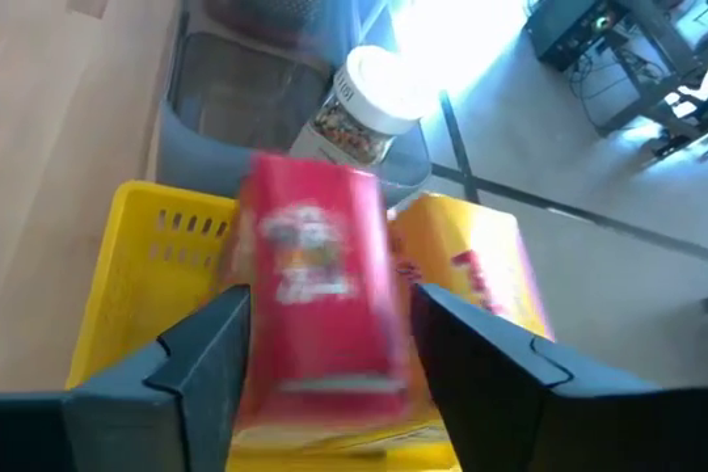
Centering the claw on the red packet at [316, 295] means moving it 0.7 centimeters left and 0.5 centimeters up.
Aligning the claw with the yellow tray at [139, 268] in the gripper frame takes 9.0 centimeters left and 3.5 centimeters down.
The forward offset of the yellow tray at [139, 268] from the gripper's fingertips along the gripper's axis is 9.5 centimeters.
